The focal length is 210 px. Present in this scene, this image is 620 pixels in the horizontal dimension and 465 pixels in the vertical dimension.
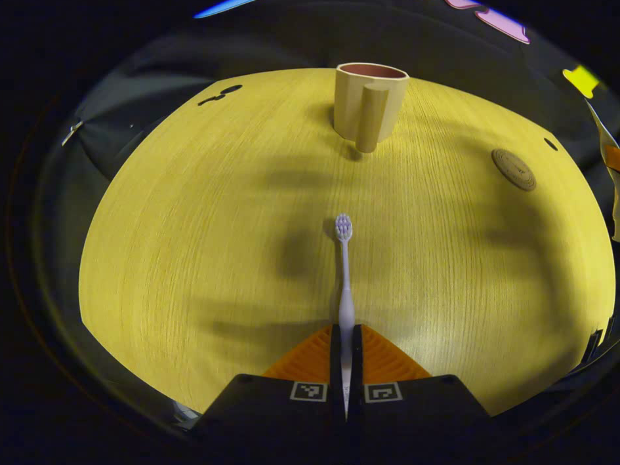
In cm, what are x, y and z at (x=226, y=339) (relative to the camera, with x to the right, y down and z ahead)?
(-7.1, 9.3, 13.8)

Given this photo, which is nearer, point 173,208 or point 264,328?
point 264,328

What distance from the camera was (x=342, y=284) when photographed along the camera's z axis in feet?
0.49

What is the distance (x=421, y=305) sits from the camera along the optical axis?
0.438 feet

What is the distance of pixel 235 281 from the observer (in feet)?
0.52

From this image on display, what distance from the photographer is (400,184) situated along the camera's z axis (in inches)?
7.30

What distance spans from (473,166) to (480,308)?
194 millimetres

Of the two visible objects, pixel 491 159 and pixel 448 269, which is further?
pixel 491 159

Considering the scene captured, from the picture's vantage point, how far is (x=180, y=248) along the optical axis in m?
0.18

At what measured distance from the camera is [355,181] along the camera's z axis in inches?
7.55

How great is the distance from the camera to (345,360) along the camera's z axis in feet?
0.36

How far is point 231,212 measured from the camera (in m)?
0.19

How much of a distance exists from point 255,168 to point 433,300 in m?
0.22

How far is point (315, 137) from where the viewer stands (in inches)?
9.00

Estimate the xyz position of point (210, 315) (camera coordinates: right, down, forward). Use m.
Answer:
(-0.086, 0.075, 0.148)

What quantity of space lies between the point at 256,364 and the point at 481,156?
1.202 ft

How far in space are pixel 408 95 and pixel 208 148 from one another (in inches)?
13.82

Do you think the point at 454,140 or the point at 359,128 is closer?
the point at 359,128

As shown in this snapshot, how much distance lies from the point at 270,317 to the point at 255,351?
35 mm

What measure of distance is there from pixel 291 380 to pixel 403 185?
7.79 inches

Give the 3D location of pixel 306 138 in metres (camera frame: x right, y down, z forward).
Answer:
(-0.008, -0.128, 0.229)
